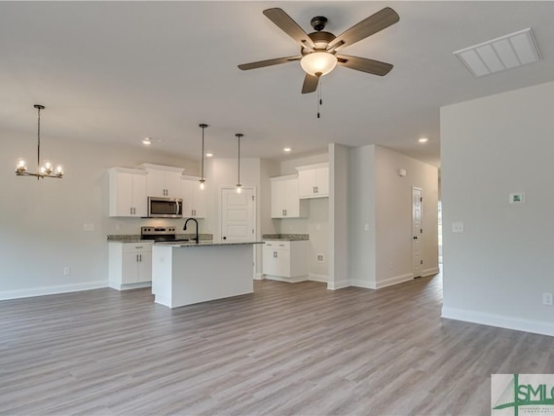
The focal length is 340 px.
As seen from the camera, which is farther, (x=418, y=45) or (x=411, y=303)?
(x=411, y=303)

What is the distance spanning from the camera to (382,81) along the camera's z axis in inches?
143

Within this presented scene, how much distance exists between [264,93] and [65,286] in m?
4.92

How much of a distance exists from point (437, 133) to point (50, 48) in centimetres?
530

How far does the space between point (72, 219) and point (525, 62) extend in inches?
270

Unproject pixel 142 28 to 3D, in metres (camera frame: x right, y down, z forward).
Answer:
(-1.04, -1.39, 2.67)

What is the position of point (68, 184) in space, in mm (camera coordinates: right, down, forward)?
(-3713, -418, 6137)

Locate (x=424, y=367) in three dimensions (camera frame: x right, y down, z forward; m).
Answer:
(1.22, 1.32, 2.83)

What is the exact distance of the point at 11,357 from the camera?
309cm

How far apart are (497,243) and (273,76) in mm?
3190

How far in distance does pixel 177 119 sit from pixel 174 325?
111 inches

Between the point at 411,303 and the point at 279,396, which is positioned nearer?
the point at 279,396

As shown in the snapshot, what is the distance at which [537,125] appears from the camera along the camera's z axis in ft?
12.4

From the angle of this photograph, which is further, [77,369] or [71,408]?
[77,369]

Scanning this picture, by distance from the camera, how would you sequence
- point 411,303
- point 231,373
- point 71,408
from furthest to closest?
point 411,303 > point 231,373 > point 71,408

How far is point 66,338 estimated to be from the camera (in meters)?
3.59

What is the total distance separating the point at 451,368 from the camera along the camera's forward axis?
2.81 meters

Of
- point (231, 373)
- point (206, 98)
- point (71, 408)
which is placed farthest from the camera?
point (206, 98)

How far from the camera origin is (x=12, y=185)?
5602 millimetres

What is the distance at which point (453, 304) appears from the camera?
14.1 ft

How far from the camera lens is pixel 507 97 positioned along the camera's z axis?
13.0 ft

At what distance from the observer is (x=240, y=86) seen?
12.4 ft

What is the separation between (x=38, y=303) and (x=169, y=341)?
301 cm
